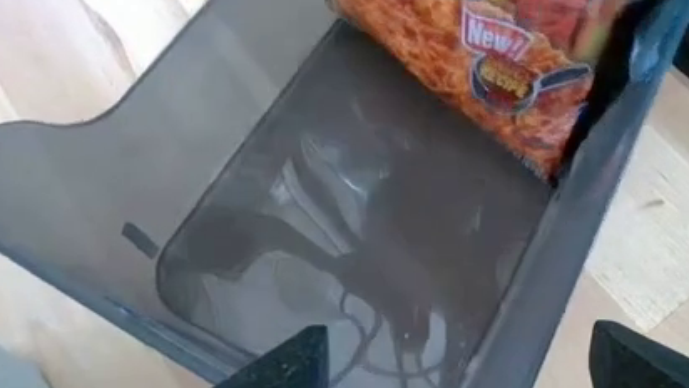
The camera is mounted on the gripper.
Is the grey bin at (568, 280) at a distance of less than 20 cm from the tips of the gripper fingers? Return a boolean.
=> True
